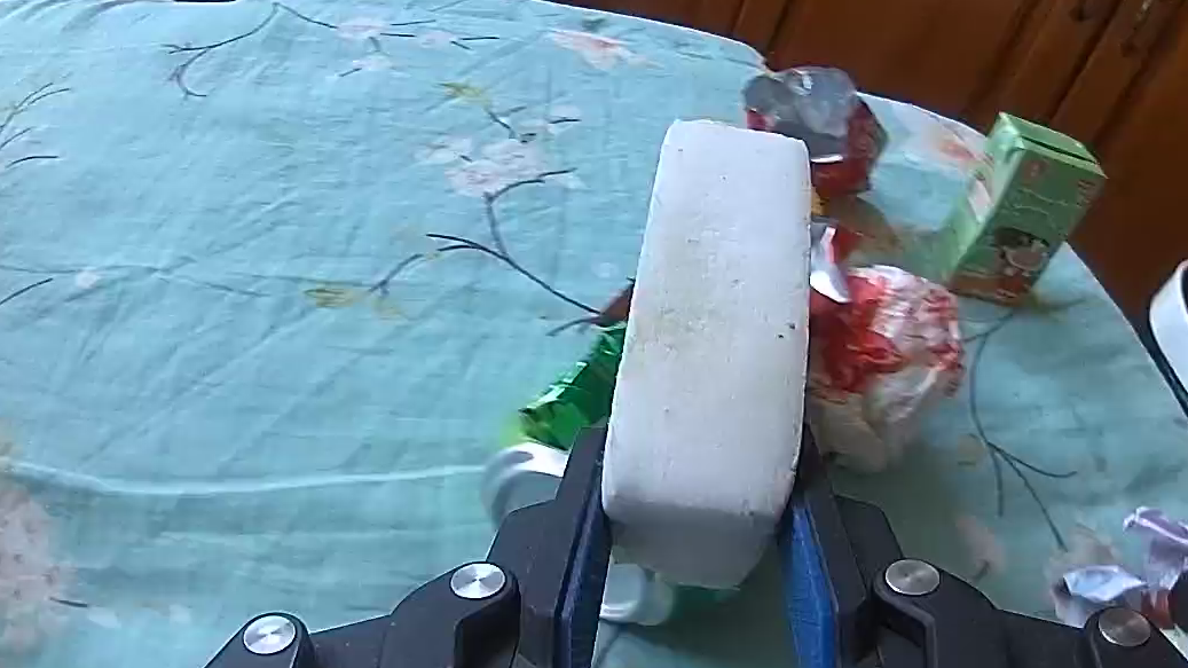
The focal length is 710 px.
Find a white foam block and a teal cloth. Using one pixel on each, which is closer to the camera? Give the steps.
White foam block: at (698, 472), depth ≈ 9.7 cm
Teal cloth: at (196, 374), depth ≈ 18.1 cm
Comparison: 9.7 < 18.1
Answer: white foam block
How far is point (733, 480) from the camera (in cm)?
9.7
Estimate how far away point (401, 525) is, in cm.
17.4
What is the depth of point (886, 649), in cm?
7.3
